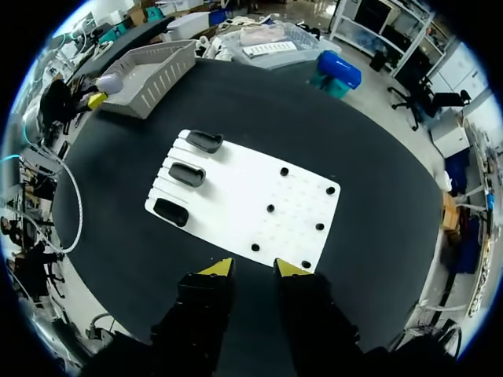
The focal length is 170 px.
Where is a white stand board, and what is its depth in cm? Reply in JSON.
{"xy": [229, 216], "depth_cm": 24.0}
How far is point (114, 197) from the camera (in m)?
0.252
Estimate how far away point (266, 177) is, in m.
0.251
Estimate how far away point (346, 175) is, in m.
0.263
